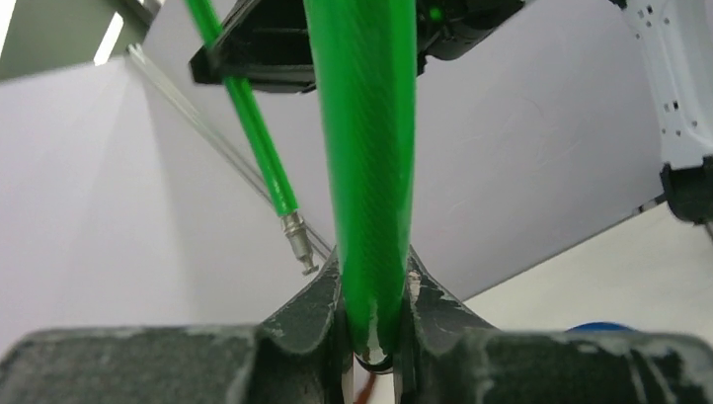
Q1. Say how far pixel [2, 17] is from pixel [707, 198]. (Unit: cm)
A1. 181.2 centimeters

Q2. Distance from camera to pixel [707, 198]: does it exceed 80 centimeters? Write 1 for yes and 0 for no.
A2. 0

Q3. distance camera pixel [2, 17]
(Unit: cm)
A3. 135.1 centimeters

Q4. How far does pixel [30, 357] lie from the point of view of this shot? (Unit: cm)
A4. 3.5 centimeters

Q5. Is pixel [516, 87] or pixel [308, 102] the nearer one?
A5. pixel [516, 87]

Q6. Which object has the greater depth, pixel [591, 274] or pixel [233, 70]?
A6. pixel [591, 274]

